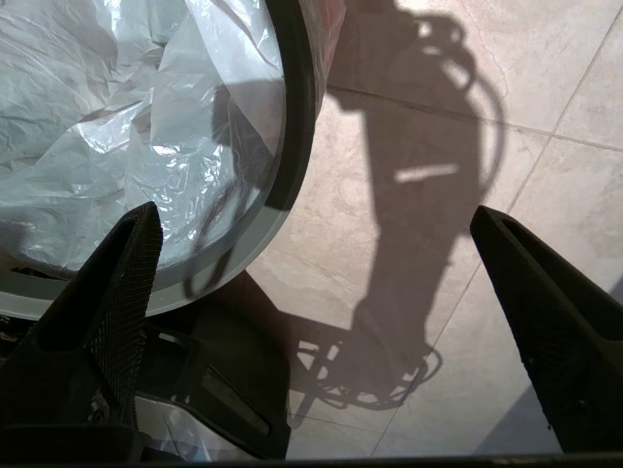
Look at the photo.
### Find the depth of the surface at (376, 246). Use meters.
0.557 meters or so.

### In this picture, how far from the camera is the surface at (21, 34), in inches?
It's 9.4 inches away.

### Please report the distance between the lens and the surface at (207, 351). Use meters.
Depth: 0.434 meters.

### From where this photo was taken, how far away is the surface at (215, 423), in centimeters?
Maybe 39.6 centimeters.

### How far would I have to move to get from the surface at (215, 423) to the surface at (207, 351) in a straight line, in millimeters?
Estimated: 72 millimeters.

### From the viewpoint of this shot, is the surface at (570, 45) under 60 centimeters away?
Yep.

